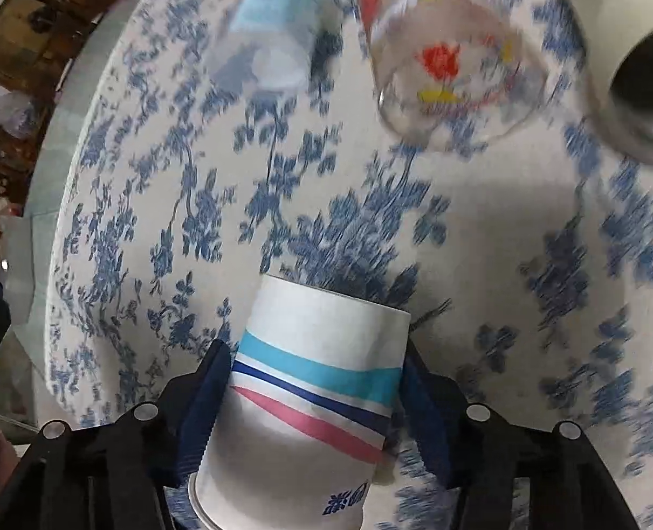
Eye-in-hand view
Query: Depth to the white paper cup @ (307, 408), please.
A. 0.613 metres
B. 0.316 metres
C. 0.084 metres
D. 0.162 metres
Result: C.
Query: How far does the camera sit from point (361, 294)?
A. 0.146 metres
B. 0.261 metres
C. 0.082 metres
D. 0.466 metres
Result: A.
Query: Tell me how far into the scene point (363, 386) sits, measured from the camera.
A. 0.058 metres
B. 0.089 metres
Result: B.
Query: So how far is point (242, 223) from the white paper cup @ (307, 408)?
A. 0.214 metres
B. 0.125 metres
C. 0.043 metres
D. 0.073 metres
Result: B.
